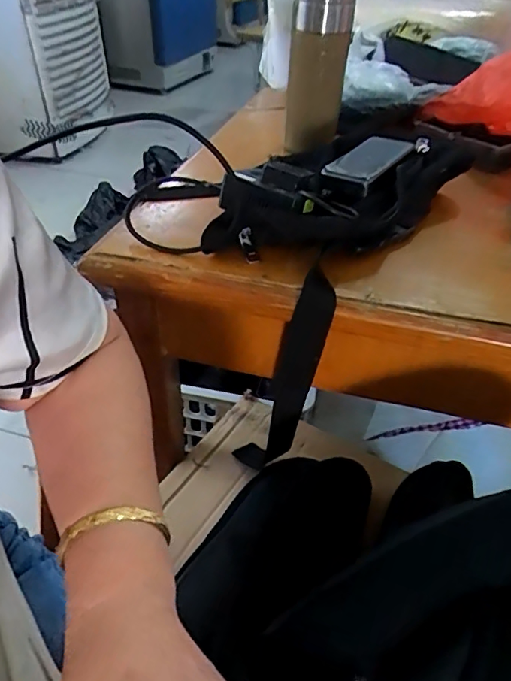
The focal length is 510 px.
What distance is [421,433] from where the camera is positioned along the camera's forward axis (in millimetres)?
902

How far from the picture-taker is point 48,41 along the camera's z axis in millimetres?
1813

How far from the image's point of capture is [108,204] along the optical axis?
5.006 feet

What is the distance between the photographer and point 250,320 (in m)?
0.448

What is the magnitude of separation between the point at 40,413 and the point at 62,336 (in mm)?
63

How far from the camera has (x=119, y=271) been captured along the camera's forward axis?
0.448 meters

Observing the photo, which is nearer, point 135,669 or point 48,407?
point 135,669

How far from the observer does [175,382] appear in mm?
612

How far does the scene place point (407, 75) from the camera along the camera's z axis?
2.265 ft

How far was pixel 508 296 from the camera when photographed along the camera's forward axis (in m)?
0.412

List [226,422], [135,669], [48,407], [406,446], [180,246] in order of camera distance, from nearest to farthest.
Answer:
[135,669] < [48,407] < [180,246] < [226,422] < [406,446]

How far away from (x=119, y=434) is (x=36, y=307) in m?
0.089

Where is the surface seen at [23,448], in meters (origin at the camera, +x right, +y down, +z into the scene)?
(-0.427, 0.199, 0.939)

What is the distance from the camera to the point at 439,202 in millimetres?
547

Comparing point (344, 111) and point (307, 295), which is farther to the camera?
point (344, 111)

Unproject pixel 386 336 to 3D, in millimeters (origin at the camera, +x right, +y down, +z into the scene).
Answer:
(105, -3, 409)

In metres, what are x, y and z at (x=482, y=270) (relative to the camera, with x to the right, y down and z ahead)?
(0.197, -0.060, 0.442)

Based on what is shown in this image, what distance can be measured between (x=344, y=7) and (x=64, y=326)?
48.8 centimetres

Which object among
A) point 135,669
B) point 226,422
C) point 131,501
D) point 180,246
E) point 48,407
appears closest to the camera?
point 135,669

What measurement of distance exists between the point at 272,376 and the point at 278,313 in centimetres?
9.0

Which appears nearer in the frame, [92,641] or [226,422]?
[92,641]

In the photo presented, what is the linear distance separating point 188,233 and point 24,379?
23.7 centimetres

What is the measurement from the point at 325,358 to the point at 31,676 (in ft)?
1.026
